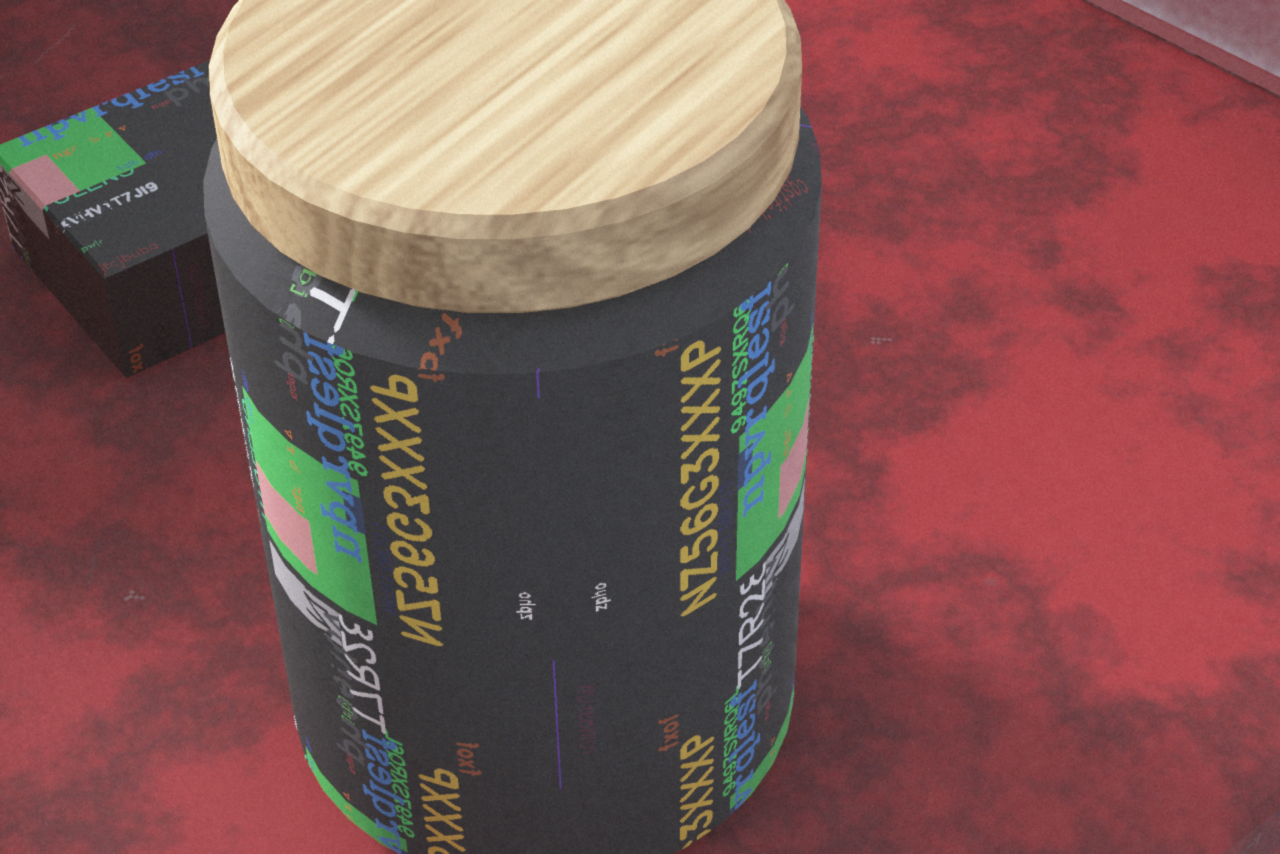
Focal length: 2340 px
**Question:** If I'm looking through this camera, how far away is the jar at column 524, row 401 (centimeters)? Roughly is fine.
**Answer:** approx. 28 cm

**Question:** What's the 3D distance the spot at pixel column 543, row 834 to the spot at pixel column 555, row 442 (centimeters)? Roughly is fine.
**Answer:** approx. 8 cm

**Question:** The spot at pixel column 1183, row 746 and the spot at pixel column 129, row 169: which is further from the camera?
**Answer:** the spot at pixel column 129, row 169

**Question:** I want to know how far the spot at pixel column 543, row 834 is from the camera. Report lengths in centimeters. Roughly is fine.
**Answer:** approx. 34 cm

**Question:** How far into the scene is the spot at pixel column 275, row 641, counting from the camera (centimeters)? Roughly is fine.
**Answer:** approx. 39 cm

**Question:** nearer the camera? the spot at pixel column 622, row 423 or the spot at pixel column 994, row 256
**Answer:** the spot at pixel column 622, row 423

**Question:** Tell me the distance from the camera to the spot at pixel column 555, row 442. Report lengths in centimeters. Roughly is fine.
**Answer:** approx. 29 cm

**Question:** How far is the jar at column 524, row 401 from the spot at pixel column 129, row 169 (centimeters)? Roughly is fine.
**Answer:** approx. 19 cm

